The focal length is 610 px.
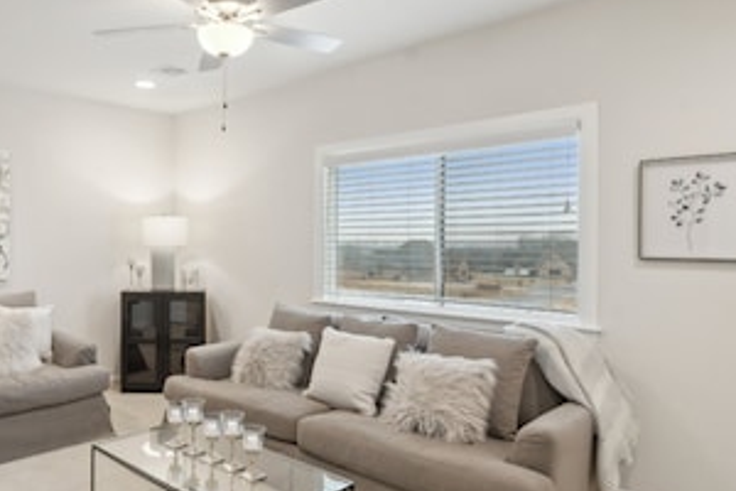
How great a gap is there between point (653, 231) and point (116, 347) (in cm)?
412

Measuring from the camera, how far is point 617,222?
3.53 metres

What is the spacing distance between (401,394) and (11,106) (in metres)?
3.65

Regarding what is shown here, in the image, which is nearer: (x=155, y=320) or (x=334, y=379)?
(x=334, y=379)

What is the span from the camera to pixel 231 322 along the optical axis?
16.8ft

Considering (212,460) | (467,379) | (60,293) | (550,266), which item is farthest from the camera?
(60,293)

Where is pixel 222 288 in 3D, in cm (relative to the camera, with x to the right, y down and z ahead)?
(-132, 38, 519)

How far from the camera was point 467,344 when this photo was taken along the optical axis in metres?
3.31

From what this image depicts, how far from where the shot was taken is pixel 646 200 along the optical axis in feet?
11.3

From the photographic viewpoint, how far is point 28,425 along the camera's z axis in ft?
10.7

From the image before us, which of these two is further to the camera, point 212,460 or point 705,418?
point 705,418

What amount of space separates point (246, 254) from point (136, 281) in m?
1.12

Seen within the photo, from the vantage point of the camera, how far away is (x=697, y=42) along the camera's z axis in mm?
3325

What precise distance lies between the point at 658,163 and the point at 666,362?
958mm

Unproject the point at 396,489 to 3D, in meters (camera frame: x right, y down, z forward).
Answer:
(0.09, 1.09, 2.79)

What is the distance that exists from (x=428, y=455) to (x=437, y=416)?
0.29 metres

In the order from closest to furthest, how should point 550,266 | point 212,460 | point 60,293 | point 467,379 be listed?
1. point 212,460
2. point 467,379
3. point 550,266
4. point 60,293

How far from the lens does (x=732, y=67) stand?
326 cm

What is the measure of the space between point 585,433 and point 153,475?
186 cm

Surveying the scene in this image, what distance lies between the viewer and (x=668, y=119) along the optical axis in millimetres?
3402

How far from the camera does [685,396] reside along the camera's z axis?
11.0 feet

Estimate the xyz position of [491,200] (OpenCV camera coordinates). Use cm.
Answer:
(68, -27, 404)

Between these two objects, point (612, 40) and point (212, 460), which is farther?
point (612, 40)
